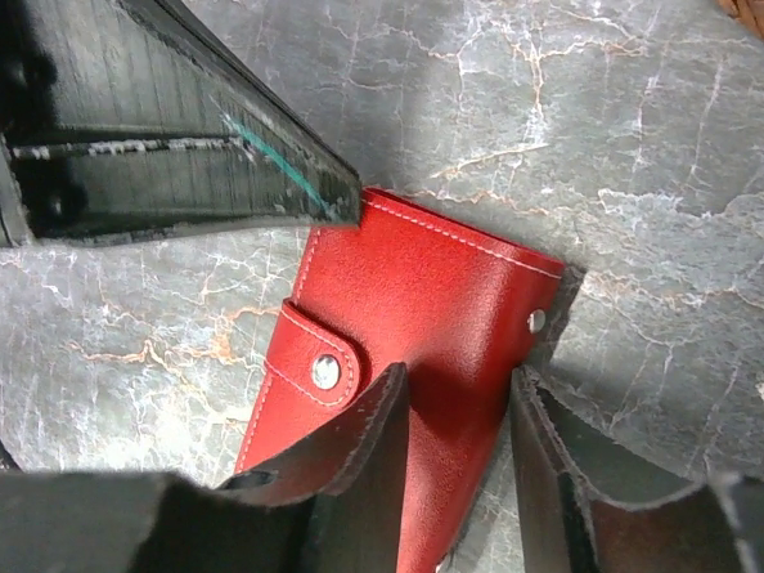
Input: L/R offset to the red card holder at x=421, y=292 from the tips (centimeters)?
Output: left 1.0cm
Input: How far in front of the tool tip does the red card holder sit along the approach axis, ignoring sideways offset (centimeters)?
Output: 1.6cm
